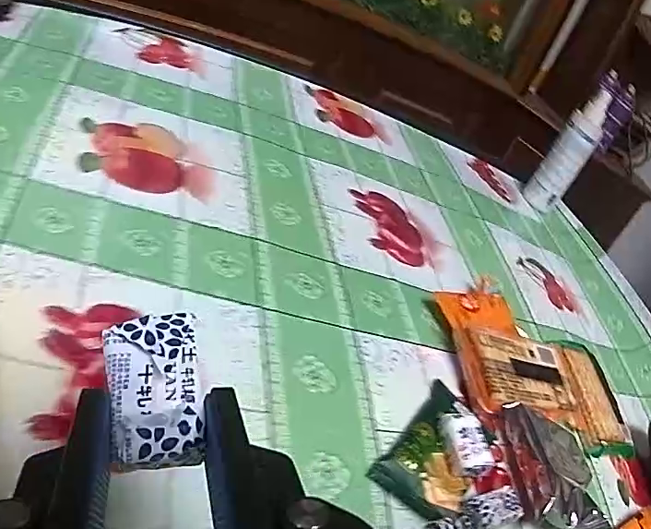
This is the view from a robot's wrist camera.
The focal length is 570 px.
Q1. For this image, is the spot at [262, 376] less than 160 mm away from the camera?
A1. no

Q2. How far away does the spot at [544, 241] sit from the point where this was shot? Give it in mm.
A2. Depth: 628 mm.

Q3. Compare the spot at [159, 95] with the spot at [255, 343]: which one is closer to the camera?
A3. It looks like the spot at [255, 343] is nearer.

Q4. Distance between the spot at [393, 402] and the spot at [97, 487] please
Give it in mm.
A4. They're about 237 mm apart.

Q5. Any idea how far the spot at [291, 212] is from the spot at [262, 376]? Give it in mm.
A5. Best guess: 152 mm.

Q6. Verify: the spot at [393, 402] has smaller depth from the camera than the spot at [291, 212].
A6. yes

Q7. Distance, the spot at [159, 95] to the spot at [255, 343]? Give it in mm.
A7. Roughly 254 mm.

